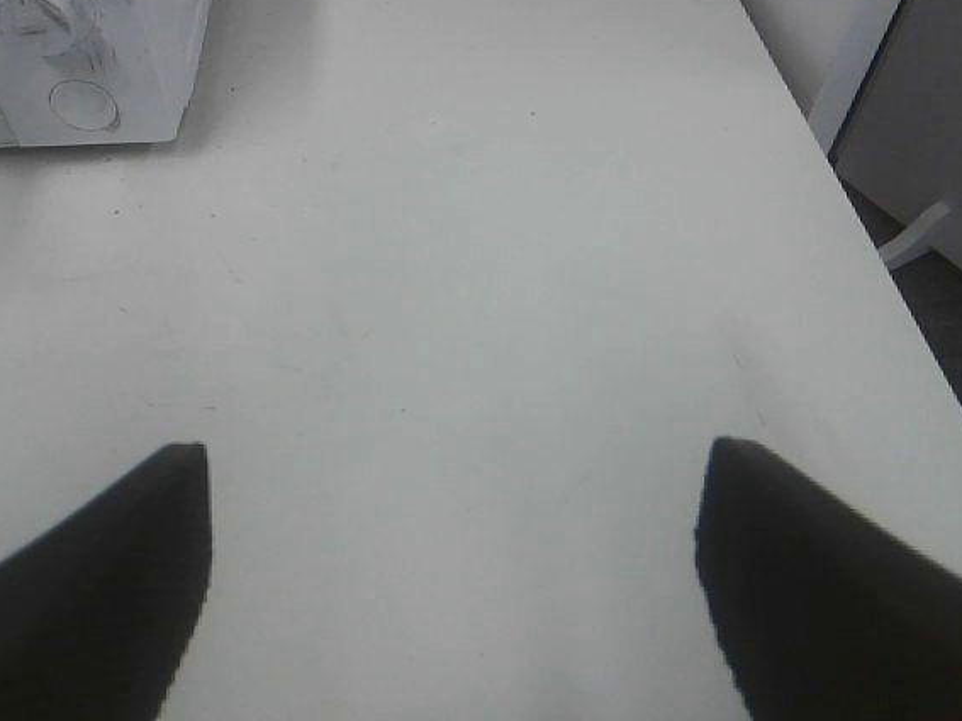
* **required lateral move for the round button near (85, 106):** left
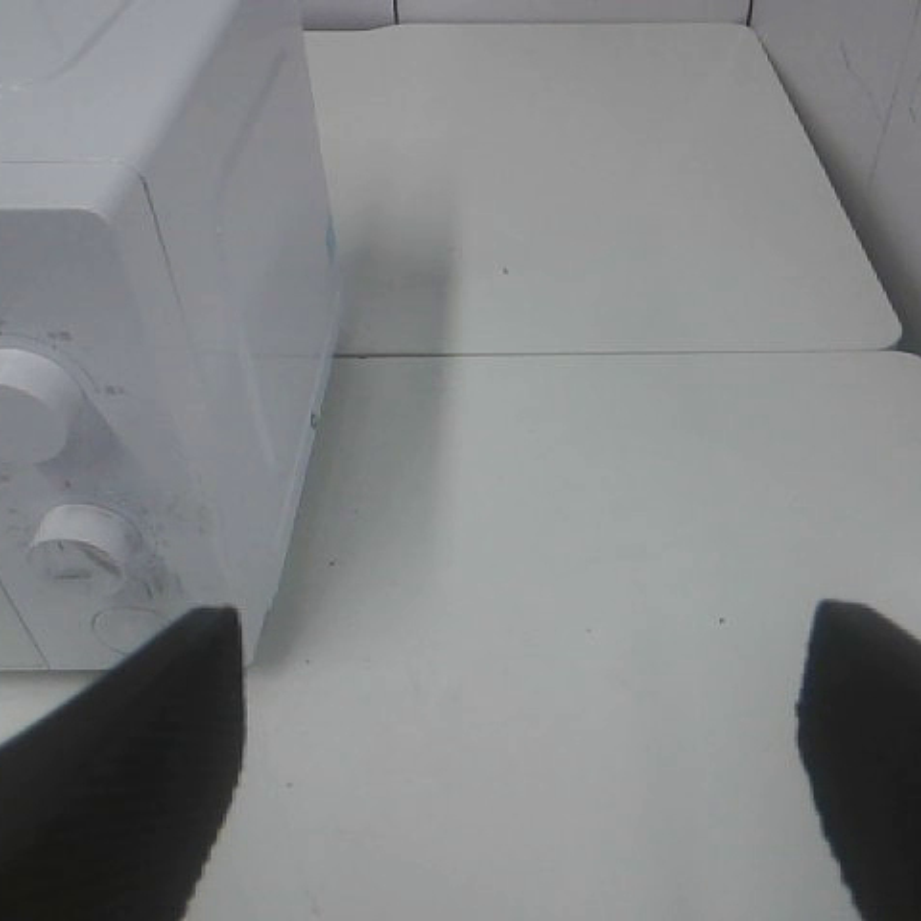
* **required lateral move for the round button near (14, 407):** left
